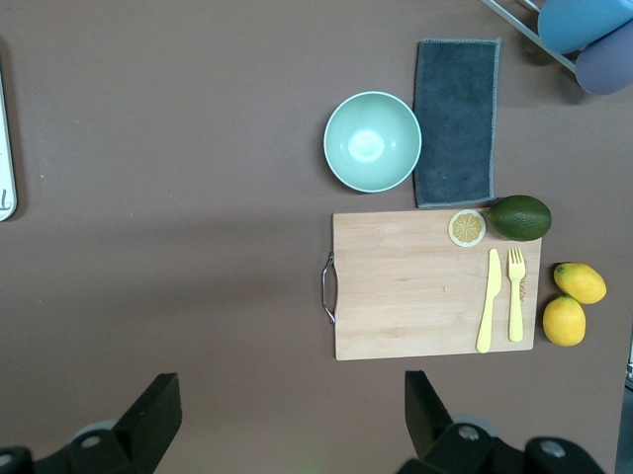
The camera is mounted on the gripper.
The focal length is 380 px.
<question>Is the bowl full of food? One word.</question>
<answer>No</answer>
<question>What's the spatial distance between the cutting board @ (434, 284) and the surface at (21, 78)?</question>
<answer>~664 mm</answer>
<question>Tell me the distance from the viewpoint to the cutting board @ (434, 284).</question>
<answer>~597 mm</answer>
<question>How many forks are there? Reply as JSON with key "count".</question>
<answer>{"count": 1}</answer>
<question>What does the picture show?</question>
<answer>A tabletop seen from above with a mint-green bowl, a dark blue-grey cloth, lemons, a dark green avocado-like fruit, and a wooden cutting board with a yellow knife and fork, with black robot parts at the bottom edge.</answer>
